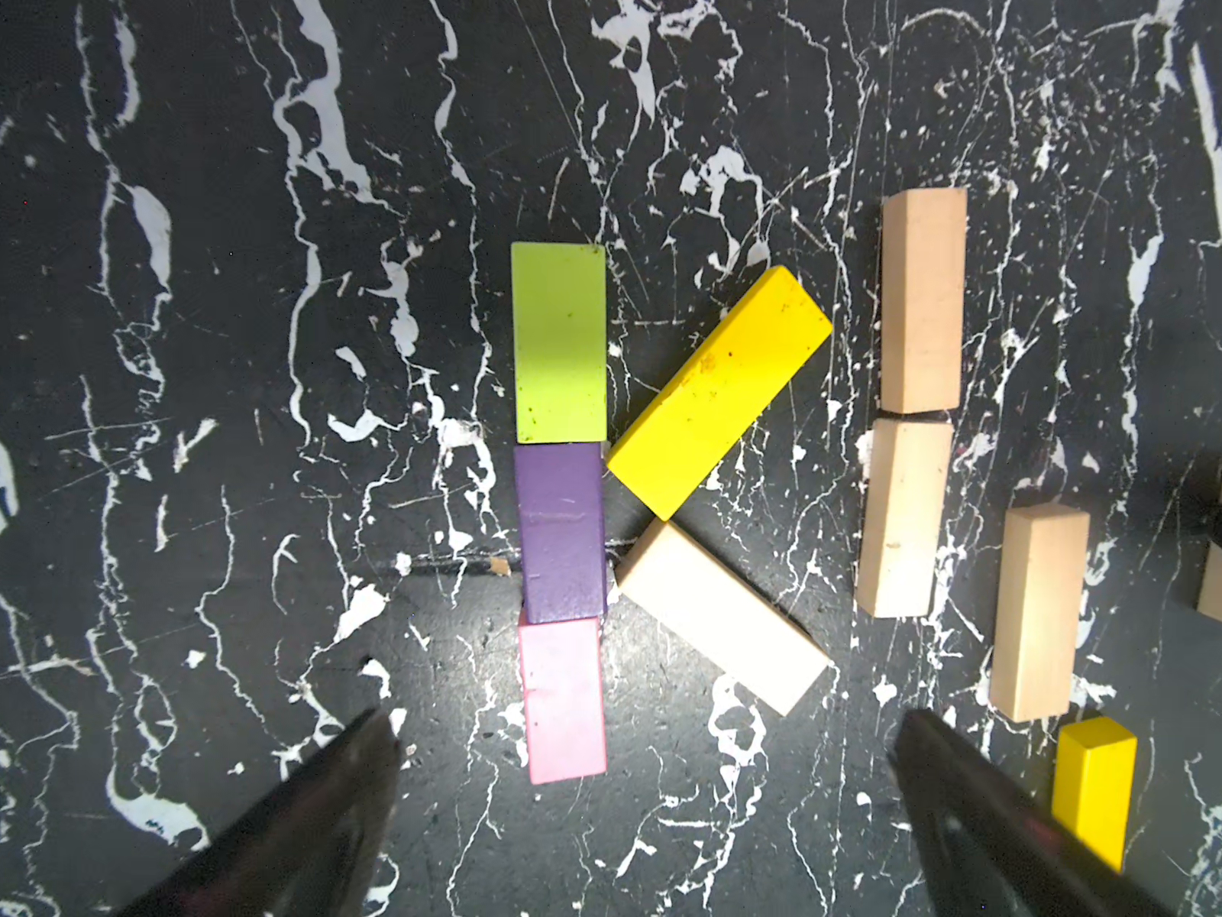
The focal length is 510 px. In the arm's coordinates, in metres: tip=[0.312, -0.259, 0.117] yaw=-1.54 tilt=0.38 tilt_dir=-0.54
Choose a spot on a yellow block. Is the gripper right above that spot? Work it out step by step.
Yellow block: at (773, 329)
Going straight down, the gripper lands at: (601, 560)
Offset right in the picture ~ 0.061 m
Offset up in the picture ~ 0.076 m
Picture right, in the arm's axes = (cos(yaw), sin(yaw)) = (cos(-1.54), sin(-1.54)) = (0.031, -1.000)
Picture up, in the arm's axes = (-sin(yaw), cos(yaw)) = (1.000, 0.031)
Move = offset right * picture right + offset up * picture up = 0.061 * (0.031, -1.000) + 0.076 * (1.000, 0.031) = (0.078, -0.059) m
Goal = tip + move = (0.312, -0.259) + (0.078, -0.059) = (0.390, -0.318) m
Distance to move = sqrt(0.078**2 + (-0.059)**2) = 0.098 m
Lined up (within 0.02 m)? 0.098 >= 0.02, so no
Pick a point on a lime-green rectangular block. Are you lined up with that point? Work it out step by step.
Lime-green rectangular block: at (559, 275)
Going straight down, the gripper lands at: (601, 560)
Offset right in the picture ~ -0.012 m
Offset up in the picture ~ 0.091 m
Picture right, in the arm's axes = (cos(yaw), sin(yaw)) = (cos(-1.54), sin(-1.54)) = (0.031, -1.000)
Picture up, in the arm's axes = (-sin(yaw), cos(yaw)) = (1.000, 0.031)
Move = offset right * picture right + offset up * picture up = -0.012 * (0.031, -1.000) + 0.091 * (1.000, 0.031) = (0.091, 0.015) m
Goal = tip + move = (0.312, -0.259) + (0.091, 0.015) = (0.403, -0.244) m
Distance to move = sqrt(0.091**2 + 0.015**2) = 0.092 m
Lined up (within 0.02 m)? 0.092 >= 0.02, so no
